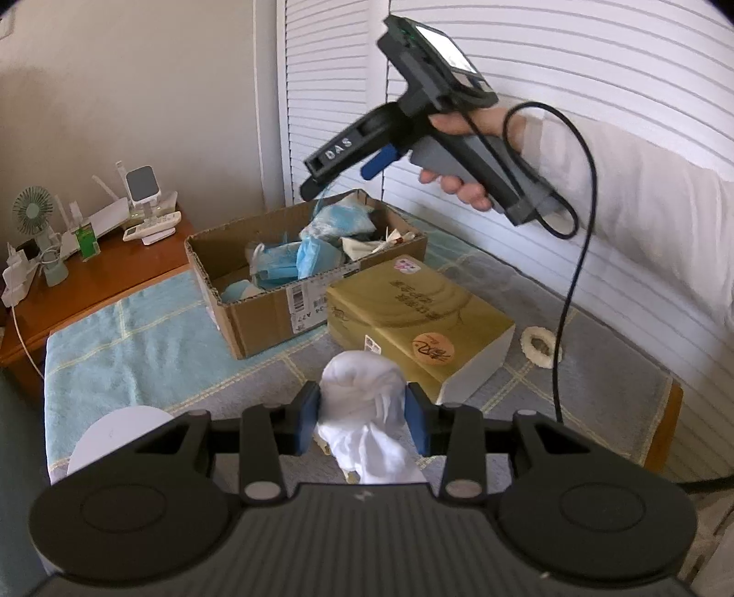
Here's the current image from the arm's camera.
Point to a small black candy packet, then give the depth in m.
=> I'd need a view that shows the small black candy packet, and this one doesn't.
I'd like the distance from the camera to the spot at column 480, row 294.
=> It's about 0.367 metres away.
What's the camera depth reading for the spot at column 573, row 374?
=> Roughly 0.278 metres.
